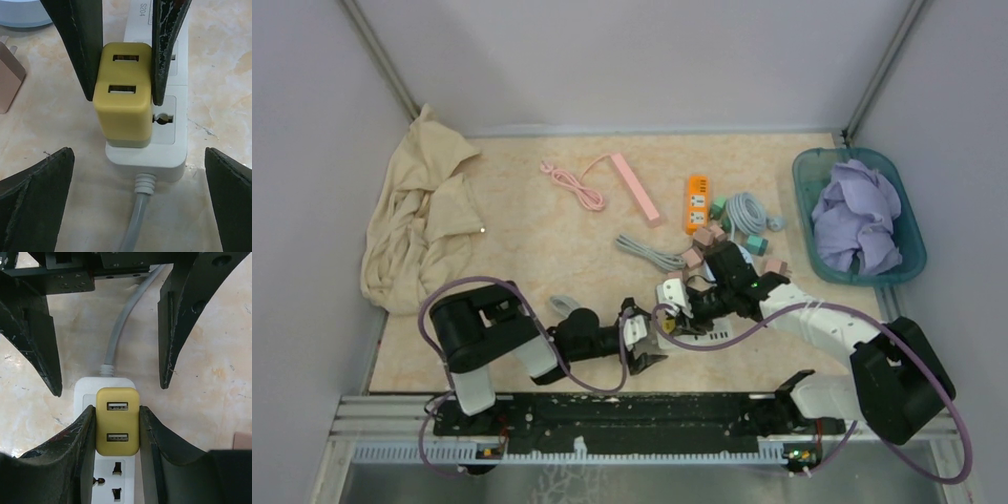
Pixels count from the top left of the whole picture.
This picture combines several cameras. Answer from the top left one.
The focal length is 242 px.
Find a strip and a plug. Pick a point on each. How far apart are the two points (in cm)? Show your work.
Strip: at (175, 134), depth ≈ 14.2 cm
Plug: at (122, 103), depth ≈ 10.4 cm
Gap in the image plane ≈ 3.2 cm
Depth gap = 14.2 - 10.4 = 3.8 cm
Straight-line distance = √(gap in the image plane² + depth gap²) = √(3.2² + 3.8²) = 5.0 cm
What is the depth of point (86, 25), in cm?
9.5
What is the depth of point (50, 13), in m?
0.085
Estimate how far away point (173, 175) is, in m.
0.146
